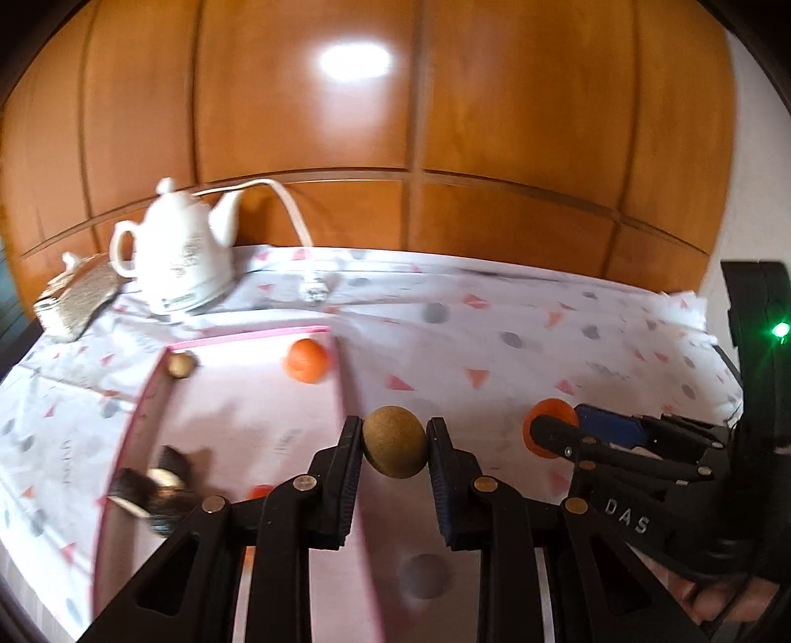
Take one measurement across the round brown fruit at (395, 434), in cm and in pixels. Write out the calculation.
Real size ≈ 2.8 cm
Edges: (395, 405), (395, 479)
Size in pixels = 479 − 405 = 74 px
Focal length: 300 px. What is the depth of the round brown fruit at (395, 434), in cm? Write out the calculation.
Depth = focal length × real size ÷ size in pixels = 300 × 2.8 ÷ 74 = 11.4 cm
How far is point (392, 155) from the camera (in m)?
0.394
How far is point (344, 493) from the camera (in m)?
0.074
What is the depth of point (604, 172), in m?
0.367
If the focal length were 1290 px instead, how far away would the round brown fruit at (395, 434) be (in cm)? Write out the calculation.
Depth = focal length × real size ÷ size in pixels = 1290 × 2.8 ÷ 74 = 48.8 cm
